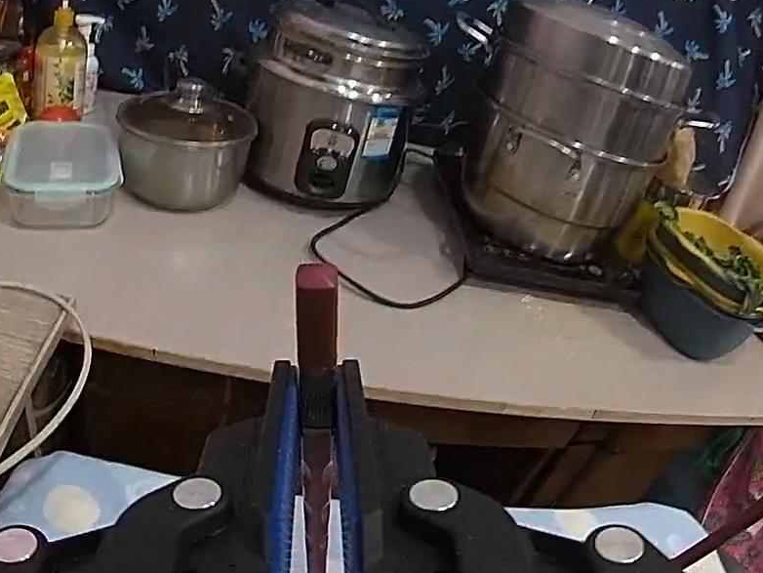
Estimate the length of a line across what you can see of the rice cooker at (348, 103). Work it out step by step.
Real size ≈ 22.4 cm
Endpoints: (250, 90), (413, 113)
Size in pixels = sqrt((413 - 250)^2 + (113 - 90)^2) = 165 px
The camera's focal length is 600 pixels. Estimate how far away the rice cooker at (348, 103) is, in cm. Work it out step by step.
Distance = focal length * real size / size in pixels = 600 * 22.4 / 165 = 81.5 cm
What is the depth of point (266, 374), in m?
0.56
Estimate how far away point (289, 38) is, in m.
0.76
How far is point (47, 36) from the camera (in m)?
0.81
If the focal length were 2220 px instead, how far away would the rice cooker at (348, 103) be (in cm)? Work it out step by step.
Distance = focal length * real size / size in pixels = 2220 * 22.4 / 165 = 301.4 cm
